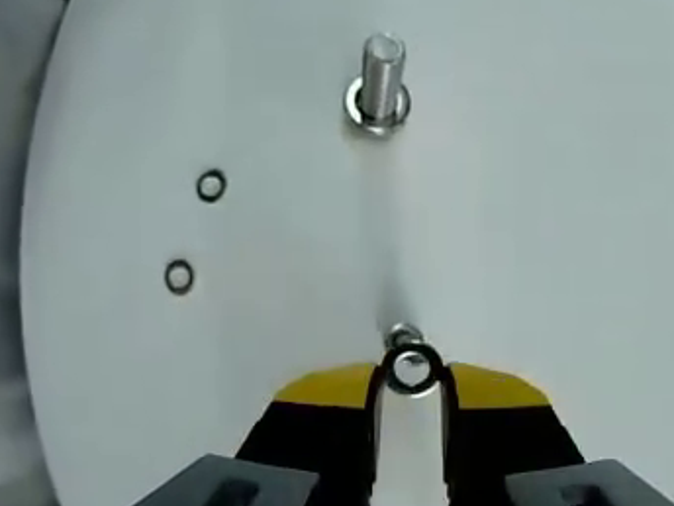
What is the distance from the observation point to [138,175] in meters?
0.225

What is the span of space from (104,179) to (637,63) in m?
0.380

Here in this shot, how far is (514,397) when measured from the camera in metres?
0.086

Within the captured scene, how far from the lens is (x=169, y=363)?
21.0cm

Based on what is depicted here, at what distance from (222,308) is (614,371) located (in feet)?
0.731

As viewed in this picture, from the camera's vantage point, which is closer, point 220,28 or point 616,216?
point 616,216

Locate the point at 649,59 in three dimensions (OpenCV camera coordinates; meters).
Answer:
(0.238, -0.141, 0.226)

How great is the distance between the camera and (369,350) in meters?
0.207

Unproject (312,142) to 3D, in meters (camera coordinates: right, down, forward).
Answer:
(-0.014, -0.061, 0.224)

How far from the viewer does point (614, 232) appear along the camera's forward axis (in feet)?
0.689

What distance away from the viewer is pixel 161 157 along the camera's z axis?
22.6 cm

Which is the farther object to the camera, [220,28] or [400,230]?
[220,28]

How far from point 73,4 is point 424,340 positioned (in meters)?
0.364

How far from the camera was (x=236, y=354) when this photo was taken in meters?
0.209

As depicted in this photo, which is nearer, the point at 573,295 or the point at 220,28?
the point at 573,295

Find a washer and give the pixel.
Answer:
(410, 369)

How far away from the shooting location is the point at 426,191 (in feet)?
0.714

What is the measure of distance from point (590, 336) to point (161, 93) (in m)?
0.296
